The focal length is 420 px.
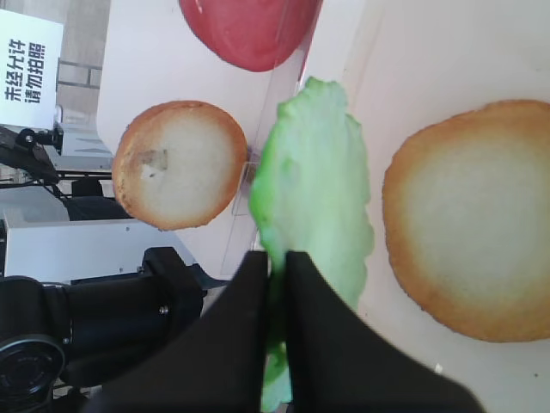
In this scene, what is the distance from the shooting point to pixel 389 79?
0.22 meters

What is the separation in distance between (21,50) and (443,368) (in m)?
2.95

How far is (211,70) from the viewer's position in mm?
378

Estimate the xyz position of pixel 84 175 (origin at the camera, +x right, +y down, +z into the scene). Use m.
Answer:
(-1.196, -0.113, 2.620)

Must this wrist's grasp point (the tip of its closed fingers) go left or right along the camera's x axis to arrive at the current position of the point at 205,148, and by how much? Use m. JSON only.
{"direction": "left", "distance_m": 0.050}

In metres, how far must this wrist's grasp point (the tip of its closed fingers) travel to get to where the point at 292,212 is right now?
0.02

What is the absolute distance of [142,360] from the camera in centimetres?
42.7

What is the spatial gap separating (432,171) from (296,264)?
106 millimetres

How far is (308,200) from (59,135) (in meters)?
1.19

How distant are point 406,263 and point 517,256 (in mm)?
49

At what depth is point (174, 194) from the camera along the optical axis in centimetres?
29.4

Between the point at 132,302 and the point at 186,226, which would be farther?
the point at 132,302

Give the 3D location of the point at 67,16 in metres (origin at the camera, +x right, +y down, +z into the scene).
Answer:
(-1.744, -1.465, 3.514)

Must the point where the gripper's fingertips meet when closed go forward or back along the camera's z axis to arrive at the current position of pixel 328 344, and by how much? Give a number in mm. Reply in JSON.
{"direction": "back", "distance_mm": 52}

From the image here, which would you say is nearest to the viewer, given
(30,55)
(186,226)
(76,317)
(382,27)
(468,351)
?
(468,351)

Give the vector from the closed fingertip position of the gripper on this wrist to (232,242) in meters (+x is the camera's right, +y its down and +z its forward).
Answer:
(-0.037, 0.016, 0.230)

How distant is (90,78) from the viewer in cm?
324.4

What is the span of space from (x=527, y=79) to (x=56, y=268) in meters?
0.95

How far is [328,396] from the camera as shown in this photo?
52mm

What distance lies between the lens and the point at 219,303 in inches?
3.47

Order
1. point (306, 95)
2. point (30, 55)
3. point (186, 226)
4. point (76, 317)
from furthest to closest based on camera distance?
point (30, 55) → point (76, 317) → point (186, 226) → point (306, 95)

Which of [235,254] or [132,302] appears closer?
[235,254]

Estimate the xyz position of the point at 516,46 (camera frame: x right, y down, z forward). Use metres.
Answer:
(0.098, -0.060, 0.173)

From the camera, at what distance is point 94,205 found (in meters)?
1.39

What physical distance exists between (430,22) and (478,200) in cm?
9.1

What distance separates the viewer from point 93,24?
3.59m

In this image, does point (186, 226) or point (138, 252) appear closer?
point (186, 226)
